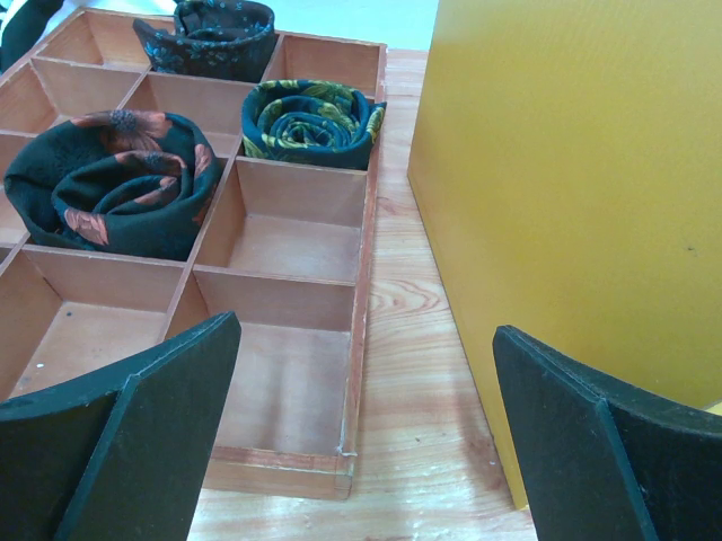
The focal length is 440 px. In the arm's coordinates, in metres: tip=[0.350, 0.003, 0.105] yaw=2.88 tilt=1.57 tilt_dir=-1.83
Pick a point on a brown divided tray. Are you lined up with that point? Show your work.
Brown divided tray: at (282, 253)
Spot straight below the gripper: (359, 388)
Offset right in the image ≈ -0.051 m
Offset up in the image ≈ 0.110 m
Image right, in the arm's axes = (cos(yaw), sin(yaw)) = (cos(2.88), sin(2.88)) = (-0.966, 0.259)
Image up, in the arm's axes = (-sin(yaw), cos(yaw)) = (-0.259, -0.966)
Move = offset right · image right + offset up · image up = -0.051 · (-0.966, 0.259) + 0.110 · (-0.259, -0.966) = (0.021, -0.119) m
New position = tip + move = (0.350, 0.003) + (0.021, -0.119) = (0.371, -0.116) m
Length of the move = √(0.021² + (-0.119)²) = 0.121 m
Lined up (within 0.02 m)? 0.121 ≥ 0.02, so no
